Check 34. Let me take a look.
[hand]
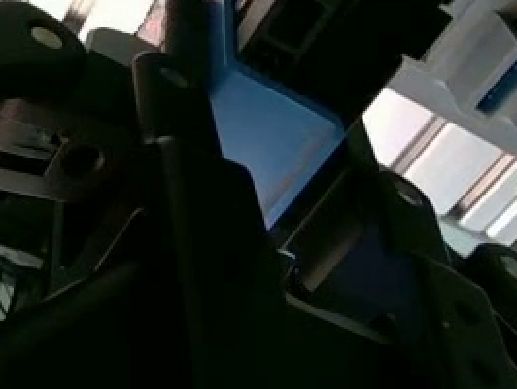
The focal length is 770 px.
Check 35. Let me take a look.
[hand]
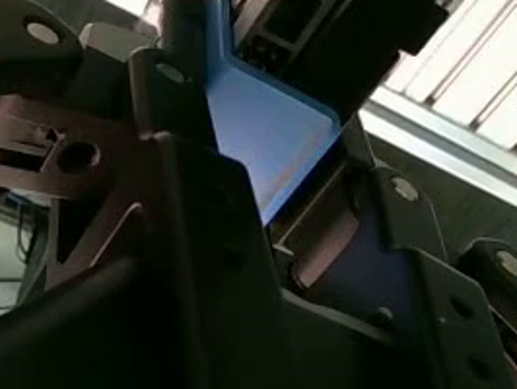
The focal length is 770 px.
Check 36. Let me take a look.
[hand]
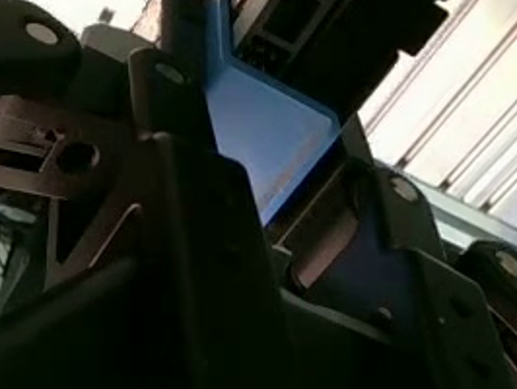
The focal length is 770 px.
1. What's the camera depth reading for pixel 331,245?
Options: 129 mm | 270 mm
129 mm
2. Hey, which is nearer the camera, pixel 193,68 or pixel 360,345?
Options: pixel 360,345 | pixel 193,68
pixel 360,345
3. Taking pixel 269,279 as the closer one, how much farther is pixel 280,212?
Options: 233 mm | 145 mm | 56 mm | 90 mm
56 mm
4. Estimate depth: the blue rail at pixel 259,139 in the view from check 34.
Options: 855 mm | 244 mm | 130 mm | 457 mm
130 mm
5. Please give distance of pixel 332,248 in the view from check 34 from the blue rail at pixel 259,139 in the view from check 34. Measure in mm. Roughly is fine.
22 mm
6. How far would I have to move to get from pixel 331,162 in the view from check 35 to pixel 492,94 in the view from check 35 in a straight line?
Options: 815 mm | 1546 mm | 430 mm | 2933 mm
430 mm
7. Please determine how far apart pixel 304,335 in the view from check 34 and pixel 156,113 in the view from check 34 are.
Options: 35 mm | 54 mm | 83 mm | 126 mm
35 mm
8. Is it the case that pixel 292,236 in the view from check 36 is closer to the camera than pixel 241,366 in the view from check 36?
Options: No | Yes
No
